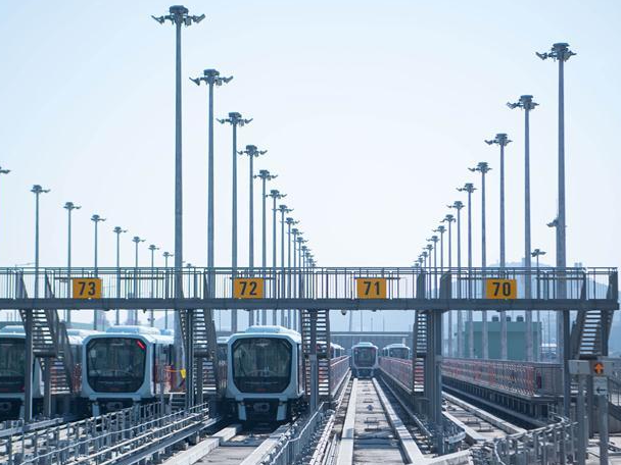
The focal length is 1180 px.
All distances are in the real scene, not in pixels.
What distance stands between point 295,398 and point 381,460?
10.9 meters

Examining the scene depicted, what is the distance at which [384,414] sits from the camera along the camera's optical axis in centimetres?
5174

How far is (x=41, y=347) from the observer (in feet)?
127

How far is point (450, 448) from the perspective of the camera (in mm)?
29725

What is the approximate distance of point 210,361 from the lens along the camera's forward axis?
150 feet

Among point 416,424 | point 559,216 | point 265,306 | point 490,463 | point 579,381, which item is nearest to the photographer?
point 579,381

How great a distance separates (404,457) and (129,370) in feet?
43.5

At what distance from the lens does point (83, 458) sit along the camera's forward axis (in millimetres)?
20603

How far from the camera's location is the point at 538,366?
4100 centimetres

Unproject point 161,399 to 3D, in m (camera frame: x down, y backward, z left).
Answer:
(5.23, -36.84, 4.65)

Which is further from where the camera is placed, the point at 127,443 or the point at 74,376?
the point at 74,376

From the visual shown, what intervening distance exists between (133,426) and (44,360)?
1204cm

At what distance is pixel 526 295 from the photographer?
120ft

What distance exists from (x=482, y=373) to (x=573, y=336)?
2336 cm

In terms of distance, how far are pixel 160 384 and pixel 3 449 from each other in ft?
41.2

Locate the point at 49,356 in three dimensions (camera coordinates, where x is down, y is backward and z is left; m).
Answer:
(4.11, -38.86, 8.64)

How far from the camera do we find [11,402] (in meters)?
41.4

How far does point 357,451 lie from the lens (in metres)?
32.4

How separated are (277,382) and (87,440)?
17.8m

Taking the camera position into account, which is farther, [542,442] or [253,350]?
[253,350]

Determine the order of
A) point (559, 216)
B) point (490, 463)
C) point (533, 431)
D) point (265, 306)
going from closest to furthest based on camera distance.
point (490, 463)
point (533, 431)
point (265, 306)
point (559, 216)

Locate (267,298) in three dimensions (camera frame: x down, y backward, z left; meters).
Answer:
(2.02, -36.32, 1.33)

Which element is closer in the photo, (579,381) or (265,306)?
(579,381)
